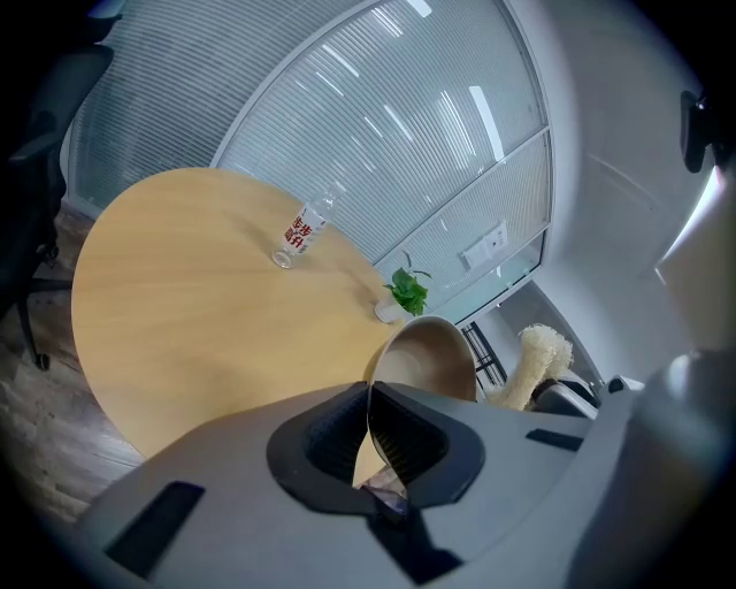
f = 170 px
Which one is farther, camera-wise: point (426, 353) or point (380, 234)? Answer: point (380, 234)
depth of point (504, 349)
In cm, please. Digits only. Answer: 303.0
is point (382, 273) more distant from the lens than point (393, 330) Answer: Yes.
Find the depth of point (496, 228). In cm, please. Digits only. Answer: 118.5
